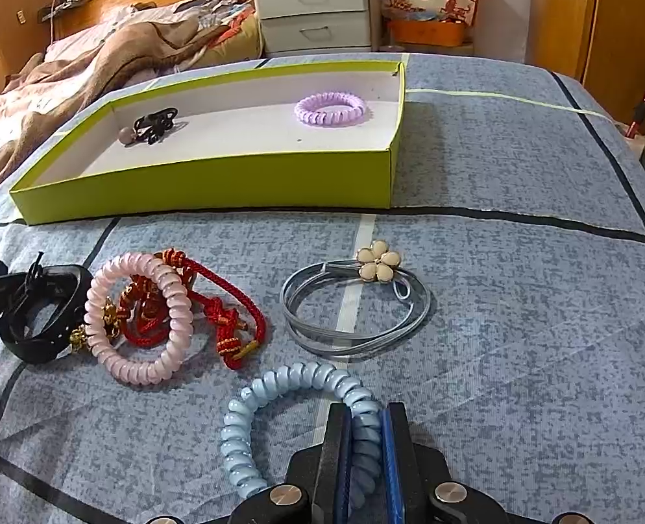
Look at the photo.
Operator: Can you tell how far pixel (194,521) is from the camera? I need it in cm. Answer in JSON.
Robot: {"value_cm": 10.1}
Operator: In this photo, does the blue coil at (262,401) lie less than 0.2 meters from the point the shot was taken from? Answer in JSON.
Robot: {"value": true}
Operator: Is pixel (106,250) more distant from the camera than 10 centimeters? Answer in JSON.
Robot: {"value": true}
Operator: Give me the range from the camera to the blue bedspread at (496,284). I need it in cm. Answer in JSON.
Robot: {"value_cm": 15.2}
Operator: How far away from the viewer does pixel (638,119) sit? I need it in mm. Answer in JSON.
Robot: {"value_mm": 752}
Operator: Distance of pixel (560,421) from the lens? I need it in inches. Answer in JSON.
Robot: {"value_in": 4.2}
